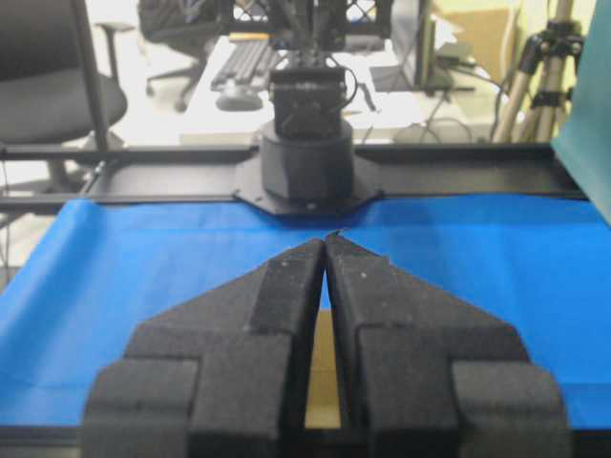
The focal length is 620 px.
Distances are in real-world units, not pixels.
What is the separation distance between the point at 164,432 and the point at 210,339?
0.014 meters

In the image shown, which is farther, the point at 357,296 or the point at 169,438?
the point at 357,296

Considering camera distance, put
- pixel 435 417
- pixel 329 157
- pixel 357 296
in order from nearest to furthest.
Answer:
1. pixel 435 417
2. pixel 357 296
3. pixel 329 157

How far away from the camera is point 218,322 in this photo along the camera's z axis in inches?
3.65

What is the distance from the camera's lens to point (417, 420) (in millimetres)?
78

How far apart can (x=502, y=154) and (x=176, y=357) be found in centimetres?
74.1

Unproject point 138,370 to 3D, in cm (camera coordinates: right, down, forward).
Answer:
(-2.1, 1.7, 8.0)

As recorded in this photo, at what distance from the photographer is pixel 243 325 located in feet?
0.302

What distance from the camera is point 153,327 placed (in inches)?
3.51

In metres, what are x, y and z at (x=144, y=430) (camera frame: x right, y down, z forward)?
(-0.020, 0.025, 0.079)

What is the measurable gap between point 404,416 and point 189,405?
1.07 inches

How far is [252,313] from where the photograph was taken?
0.097 m

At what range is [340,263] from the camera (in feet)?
0.407

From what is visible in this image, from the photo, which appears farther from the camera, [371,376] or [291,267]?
[291,267]

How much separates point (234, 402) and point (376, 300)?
0.111 ft

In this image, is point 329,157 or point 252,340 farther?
point 329,157

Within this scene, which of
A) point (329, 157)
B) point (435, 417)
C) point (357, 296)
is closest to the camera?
point (435, 417)

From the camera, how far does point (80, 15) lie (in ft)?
2.328

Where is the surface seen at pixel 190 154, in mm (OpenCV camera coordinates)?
(-142, -107, 791)

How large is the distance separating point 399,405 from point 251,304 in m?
0.032

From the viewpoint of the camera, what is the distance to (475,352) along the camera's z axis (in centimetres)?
8.3

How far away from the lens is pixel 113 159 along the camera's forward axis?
2.619 ft

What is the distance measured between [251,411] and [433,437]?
0.076 feet
